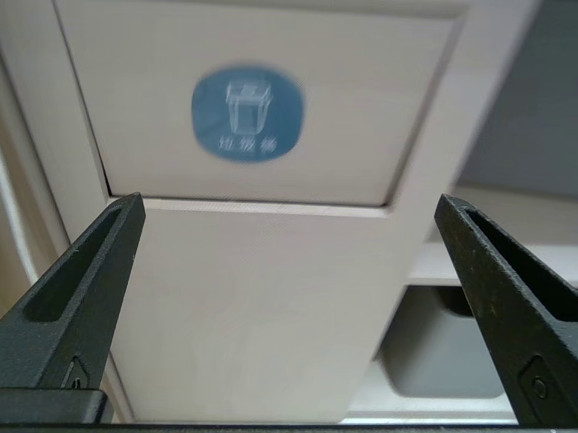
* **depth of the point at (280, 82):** 12 inches
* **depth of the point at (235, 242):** 16 inches
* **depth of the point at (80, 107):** 11 inches
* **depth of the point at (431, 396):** 32 inches
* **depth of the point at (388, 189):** 16 inches
